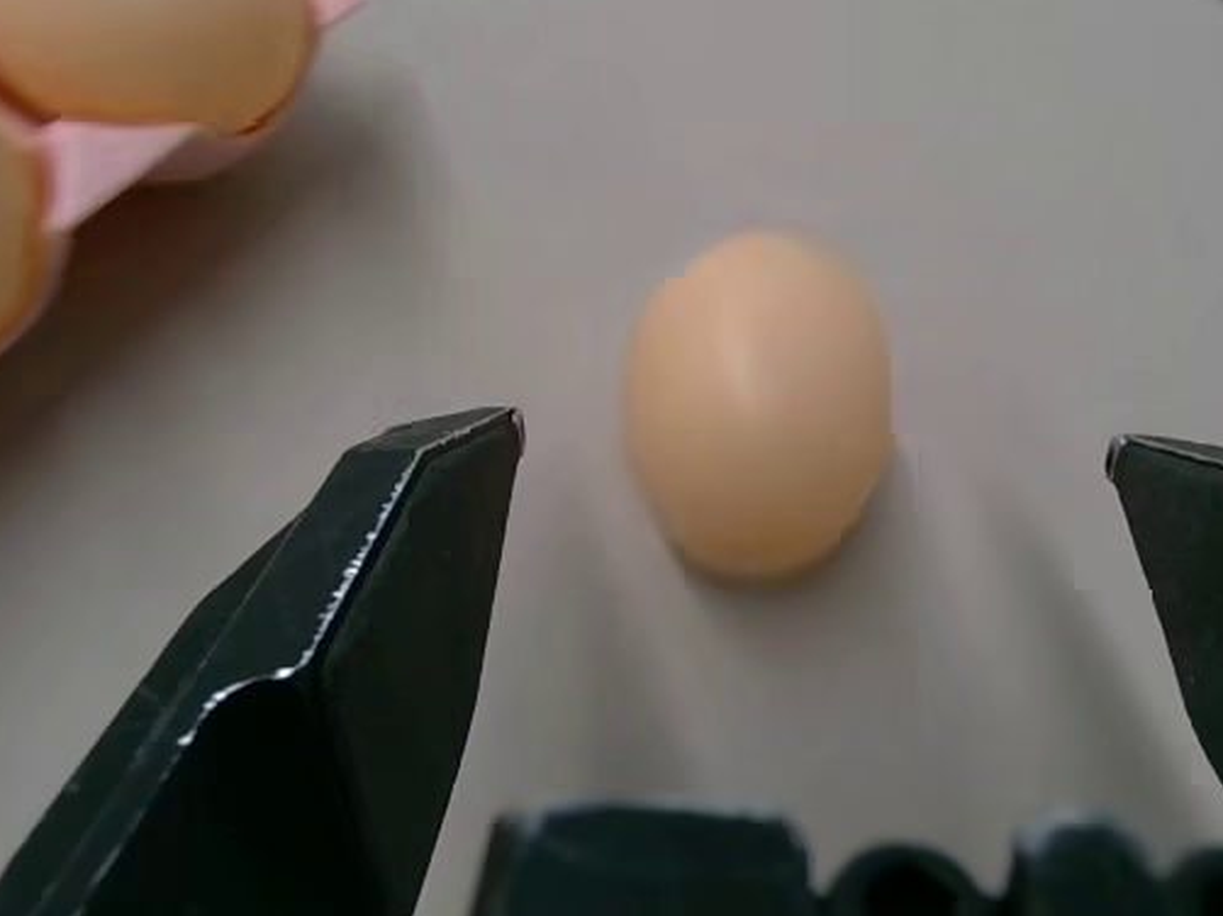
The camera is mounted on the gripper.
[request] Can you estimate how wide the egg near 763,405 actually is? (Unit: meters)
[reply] around 0.04 meters
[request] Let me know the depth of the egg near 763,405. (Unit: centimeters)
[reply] around 13 centimeters
